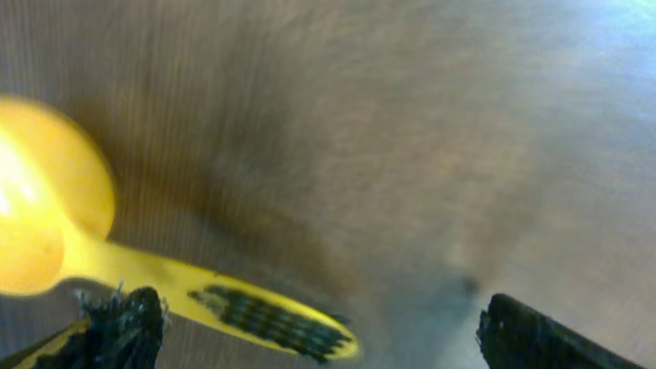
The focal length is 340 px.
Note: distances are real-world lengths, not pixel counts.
pixel column 610, row 253 to pixel column 202, row 151 dist	0.126 metres
3D distance between pixel column 20, row 200 and pixel column 176, row 307	0.067 metres
range to pixel column 20, row 200	0.117 metres
distant one of pixel column 113, row 168, pixel column 610, row 253	Pixel column 113, row 168
pixel column 202, row 151 range from camera	0.115 metres
